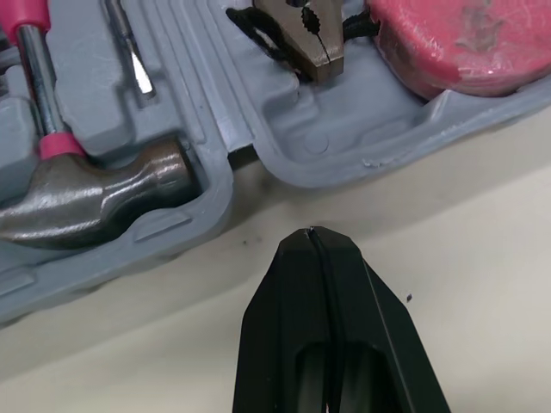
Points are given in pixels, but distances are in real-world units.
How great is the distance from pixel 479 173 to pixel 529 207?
19 mm

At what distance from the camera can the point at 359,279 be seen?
70 millimetres

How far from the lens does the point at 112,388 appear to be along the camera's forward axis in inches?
3.92

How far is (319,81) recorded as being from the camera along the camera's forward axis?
10.8 centimetres

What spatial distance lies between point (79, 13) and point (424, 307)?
0.15m

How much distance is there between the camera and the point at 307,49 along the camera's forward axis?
0.10 m

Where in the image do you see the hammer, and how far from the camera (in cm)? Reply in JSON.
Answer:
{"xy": [85, 197], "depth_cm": 9.5}

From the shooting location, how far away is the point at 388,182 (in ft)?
0.37

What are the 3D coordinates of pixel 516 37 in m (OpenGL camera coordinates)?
(0.072, 0.051, -0.099)

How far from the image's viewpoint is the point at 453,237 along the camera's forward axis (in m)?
0.11

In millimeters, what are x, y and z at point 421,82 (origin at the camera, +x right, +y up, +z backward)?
(46, 40, -106)

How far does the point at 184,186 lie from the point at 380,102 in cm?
6.9

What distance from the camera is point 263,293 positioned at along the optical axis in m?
0.07

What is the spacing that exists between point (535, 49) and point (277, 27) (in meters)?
0.08

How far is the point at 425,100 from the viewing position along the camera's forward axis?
0.11 meters
